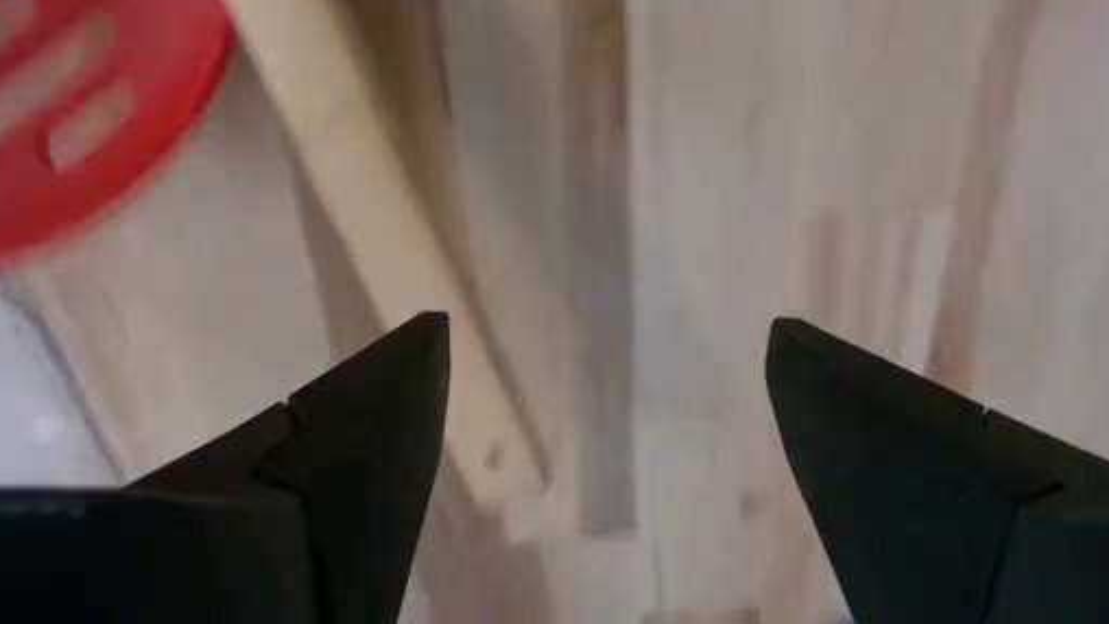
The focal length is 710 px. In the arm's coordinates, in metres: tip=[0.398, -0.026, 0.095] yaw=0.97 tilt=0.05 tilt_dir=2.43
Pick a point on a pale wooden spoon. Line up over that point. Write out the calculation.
Pale wooden spoon: pixel (354, 166)
Spot straight below the gripper: (582, 218)
Error right in the picture ≈ -0.051 m
Error up in the picture ≈ 0.021 m
Picture right, in the arm's axes = (cos(yaw), sin(yaw)) = (cos(0.97), sin(0.97)) = (0.565, 0.825)
Picture up, in the arm's axes = (-sin(yaw), cos(yaw)) = (-0.825, 0.565)
Move = error right × picture right + error up × picture up = -0.051 × (0.565, 0.825) + 0.021 × (-0.825, 0.565) = (-0.046, -0.030) m
Target = tip + move = (0.398, -0.026) + (-0.046, -0.030) = (0.352, -0.056) m
Length of the move = √((-0.046)² + (-0.030)²) = 0.055 m
Already lined up (within 0.02 m)? 0.055 ≥ 0.02, so no
